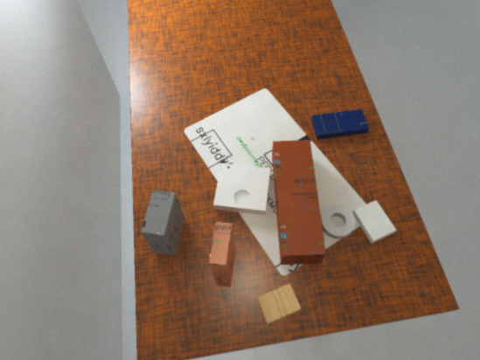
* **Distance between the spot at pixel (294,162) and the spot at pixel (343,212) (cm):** 14.8
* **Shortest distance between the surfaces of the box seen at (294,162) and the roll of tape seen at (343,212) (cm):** 0.9
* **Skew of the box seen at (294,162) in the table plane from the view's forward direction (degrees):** 1
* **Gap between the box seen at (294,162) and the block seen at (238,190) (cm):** 0.7
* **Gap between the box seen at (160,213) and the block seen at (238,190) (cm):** 6.5
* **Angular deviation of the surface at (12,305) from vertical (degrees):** 0
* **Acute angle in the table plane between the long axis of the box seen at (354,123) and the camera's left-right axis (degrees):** 8
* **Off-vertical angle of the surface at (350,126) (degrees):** 88
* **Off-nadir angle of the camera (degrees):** 27
